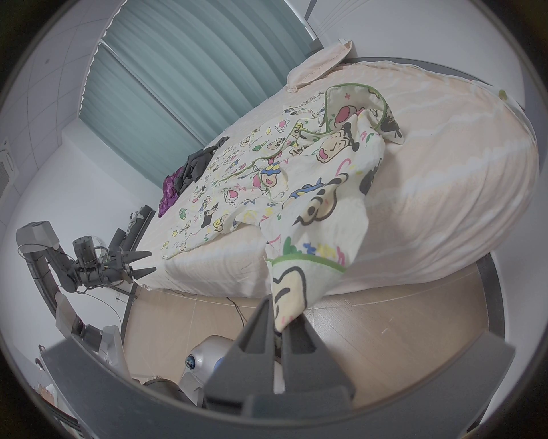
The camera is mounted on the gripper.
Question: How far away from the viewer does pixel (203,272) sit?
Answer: 274 millimetres.

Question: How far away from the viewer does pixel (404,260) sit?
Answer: 152 millimetres.

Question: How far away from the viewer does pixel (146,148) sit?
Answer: 1759 millimetres.

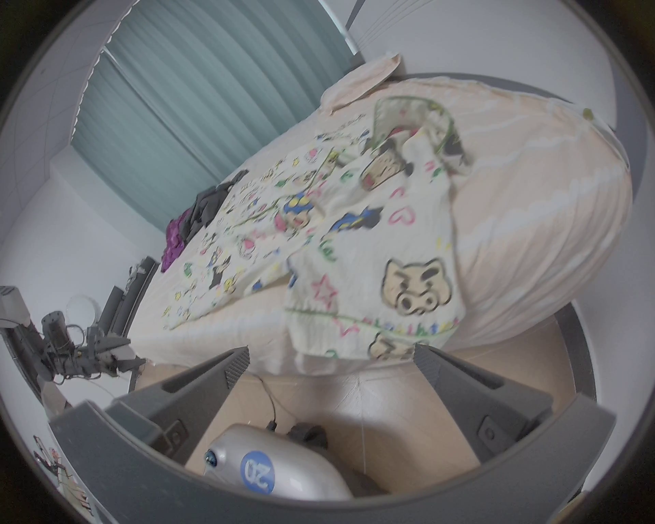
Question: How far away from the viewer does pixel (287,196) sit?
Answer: 265 millimetres.

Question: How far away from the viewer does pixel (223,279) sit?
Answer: 242 millimetres.

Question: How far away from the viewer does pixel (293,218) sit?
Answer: 198 millimetres.

